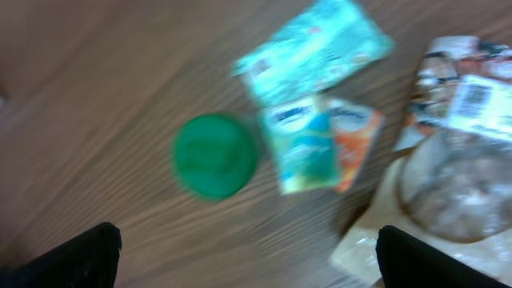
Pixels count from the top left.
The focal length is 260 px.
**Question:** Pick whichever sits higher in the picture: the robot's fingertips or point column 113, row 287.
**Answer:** the robot's fingertips

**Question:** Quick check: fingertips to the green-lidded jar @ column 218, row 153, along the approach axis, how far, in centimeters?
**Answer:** 10.0

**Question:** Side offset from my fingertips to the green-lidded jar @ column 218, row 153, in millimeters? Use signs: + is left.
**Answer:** 27

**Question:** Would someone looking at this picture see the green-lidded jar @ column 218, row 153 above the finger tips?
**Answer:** yes

